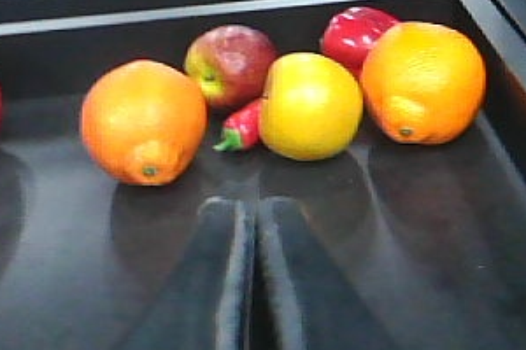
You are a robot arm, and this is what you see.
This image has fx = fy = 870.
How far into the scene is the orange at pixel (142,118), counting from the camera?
Roughly 610 millimetres.

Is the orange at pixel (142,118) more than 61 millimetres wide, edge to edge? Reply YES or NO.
YES.

